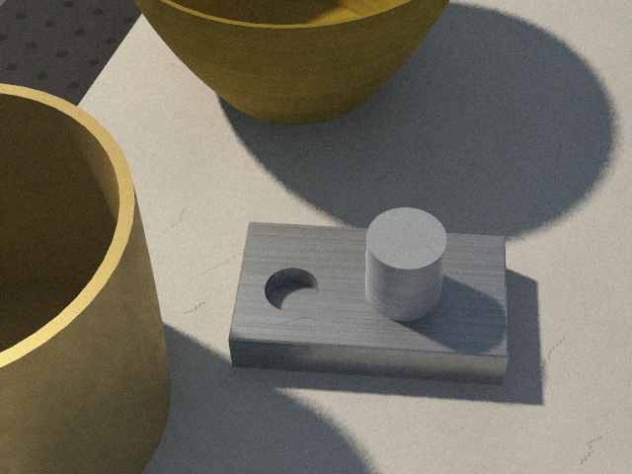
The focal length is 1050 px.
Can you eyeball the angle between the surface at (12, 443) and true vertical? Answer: 1°
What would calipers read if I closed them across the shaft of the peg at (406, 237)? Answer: 2.0 cm
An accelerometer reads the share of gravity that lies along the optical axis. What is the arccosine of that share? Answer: 40°
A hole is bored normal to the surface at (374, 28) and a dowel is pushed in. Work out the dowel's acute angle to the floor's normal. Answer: 82°
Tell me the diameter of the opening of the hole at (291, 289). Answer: 1.5 cm
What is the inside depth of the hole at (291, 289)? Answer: 0.6 cm
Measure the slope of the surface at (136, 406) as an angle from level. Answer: 88°
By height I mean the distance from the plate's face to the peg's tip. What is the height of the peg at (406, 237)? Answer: 2.2 cm
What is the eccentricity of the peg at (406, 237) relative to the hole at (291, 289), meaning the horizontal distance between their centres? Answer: 3.0 cm
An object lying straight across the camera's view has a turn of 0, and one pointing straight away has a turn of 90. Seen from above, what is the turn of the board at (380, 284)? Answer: 5°
